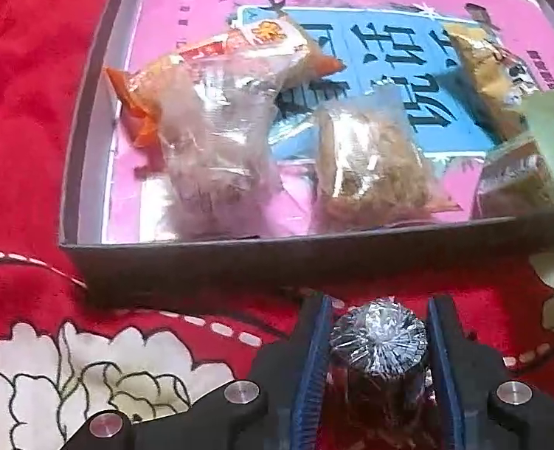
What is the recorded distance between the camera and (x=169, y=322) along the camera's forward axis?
0.15m

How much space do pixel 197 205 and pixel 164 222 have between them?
26mm

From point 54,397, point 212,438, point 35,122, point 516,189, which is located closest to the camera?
point 212,438

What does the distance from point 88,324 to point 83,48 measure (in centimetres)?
14.8

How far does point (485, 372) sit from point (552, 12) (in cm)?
31.9

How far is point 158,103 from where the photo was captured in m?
0.17

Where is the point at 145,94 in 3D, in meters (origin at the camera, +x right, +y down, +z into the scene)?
(-0.054, -0.050, 0.172)

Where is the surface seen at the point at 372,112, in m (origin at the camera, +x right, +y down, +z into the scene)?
(0.036, -0.043, 0.169)

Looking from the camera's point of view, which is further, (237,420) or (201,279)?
(201,279)

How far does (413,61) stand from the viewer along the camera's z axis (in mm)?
233

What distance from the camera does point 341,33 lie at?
0.788 ft

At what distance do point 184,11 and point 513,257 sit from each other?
0.21 metres

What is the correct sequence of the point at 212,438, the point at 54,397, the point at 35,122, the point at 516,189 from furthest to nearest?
the point at 35,122
the point at 516,189
the point at 54,397
the point at 212,438

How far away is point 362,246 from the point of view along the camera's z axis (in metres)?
0.15

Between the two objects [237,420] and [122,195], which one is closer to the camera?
[237,420]

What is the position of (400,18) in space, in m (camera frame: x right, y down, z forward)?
(0.073, -0.128, 0.253)

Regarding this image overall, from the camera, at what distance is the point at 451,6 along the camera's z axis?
0.27 m

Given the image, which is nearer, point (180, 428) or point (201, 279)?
point (180, 428)

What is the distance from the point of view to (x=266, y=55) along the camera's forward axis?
192 mm

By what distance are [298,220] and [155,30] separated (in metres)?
0.14

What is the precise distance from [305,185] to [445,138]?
78 millimetres

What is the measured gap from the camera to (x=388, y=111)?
0.17 metres

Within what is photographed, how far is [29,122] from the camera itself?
186mm
